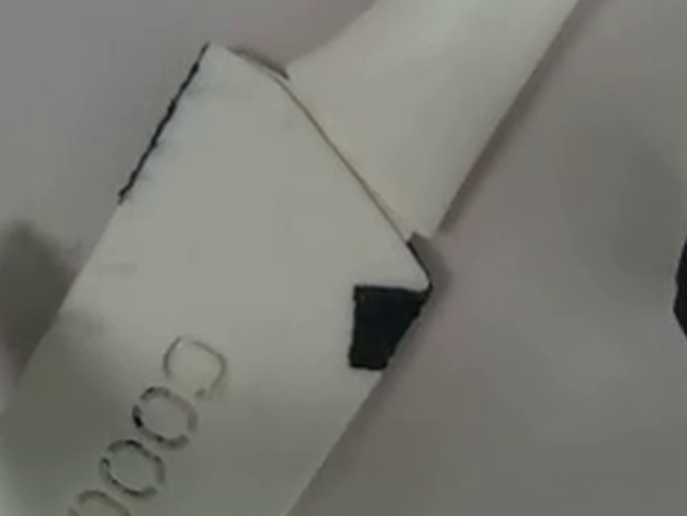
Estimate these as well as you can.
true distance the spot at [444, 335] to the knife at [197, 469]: 4.1 cm
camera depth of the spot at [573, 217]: 13.6 cm
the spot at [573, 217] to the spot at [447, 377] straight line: 3.0 cm
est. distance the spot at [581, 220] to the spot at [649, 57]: 2.4 cm
